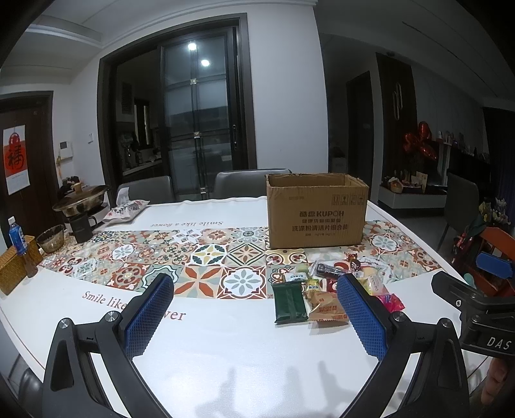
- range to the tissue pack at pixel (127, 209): 683mm
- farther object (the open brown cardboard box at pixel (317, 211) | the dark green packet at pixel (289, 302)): the open brown cardboard box
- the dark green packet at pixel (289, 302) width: 48mm
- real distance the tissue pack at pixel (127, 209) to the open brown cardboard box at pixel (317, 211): 705mm
